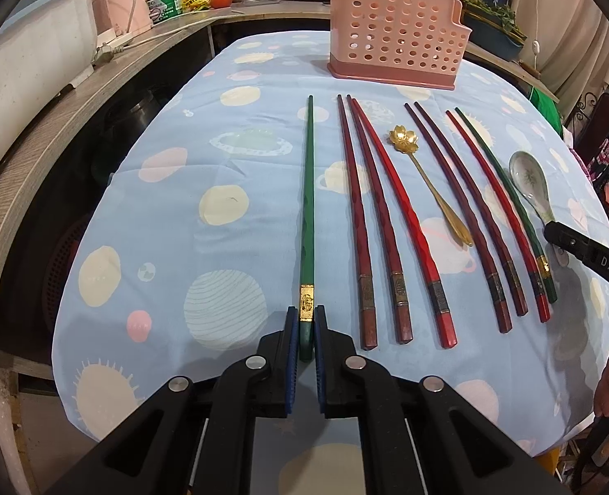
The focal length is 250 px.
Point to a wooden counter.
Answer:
(59, 117)

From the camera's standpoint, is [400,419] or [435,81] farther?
[435,81]

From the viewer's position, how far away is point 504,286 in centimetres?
13.1

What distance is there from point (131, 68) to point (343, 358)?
36.1 centimetres

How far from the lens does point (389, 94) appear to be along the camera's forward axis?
240 mm

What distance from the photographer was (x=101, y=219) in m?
0.160

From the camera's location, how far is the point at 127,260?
143 mm

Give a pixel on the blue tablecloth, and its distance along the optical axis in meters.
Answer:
[222, 248], 0.147 meters

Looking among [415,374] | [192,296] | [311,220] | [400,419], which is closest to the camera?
[400,419]

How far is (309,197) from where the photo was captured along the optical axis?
0.164 meters

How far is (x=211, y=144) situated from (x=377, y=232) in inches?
6.08

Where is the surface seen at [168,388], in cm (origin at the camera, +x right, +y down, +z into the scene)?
(-4.3, 4.4, 6.2)

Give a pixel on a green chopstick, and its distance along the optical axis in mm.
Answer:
(308,211), 159 mm

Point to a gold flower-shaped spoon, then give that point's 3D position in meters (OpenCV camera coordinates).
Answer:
(428,178), at (0.097, -0.054, 0.176)

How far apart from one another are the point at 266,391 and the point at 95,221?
20.3 centimetres

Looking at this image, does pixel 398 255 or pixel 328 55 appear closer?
pixel 398 255

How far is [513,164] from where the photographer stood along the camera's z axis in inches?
7.03

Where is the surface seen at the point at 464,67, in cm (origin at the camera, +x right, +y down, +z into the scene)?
(33.3, -37.6, 34.5)

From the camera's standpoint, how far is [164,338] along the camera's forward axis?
4.74 inches

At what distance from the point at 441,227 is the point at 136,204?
0.228 metres

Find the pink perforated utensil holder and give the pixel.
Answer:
(399,35)

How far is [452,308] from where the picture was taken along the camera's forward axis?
0.128 metres
